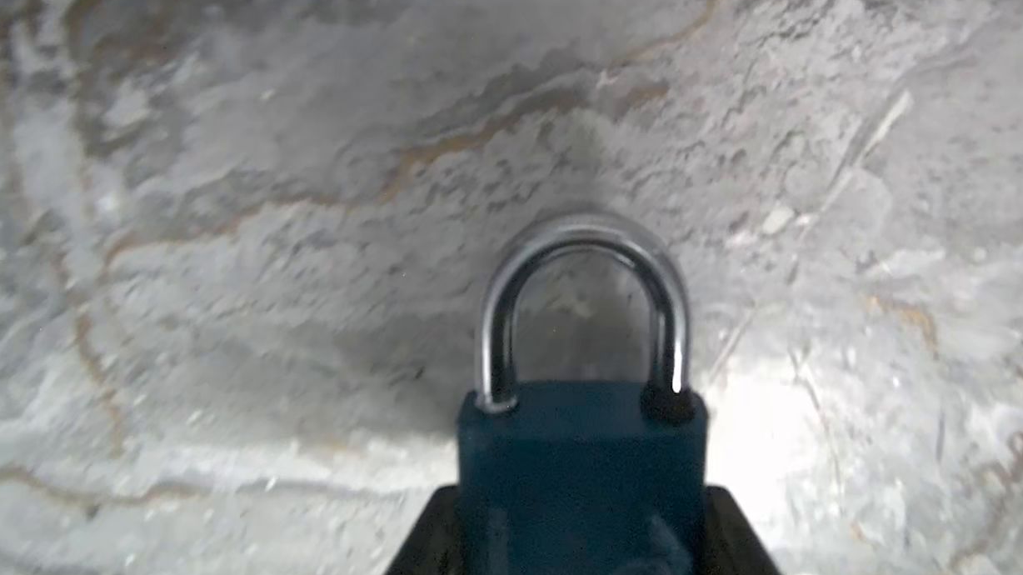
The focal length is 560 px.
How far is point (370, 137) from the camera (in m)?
0.100
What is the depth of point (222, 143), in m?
0.100
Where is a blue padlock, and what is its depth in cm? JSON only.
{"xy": [580, 456], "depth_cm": 8.0}
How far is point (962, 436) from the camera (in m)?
0.114
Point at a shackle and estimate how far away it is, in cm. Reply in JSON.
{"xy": [496, 393], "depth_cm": 8.5}
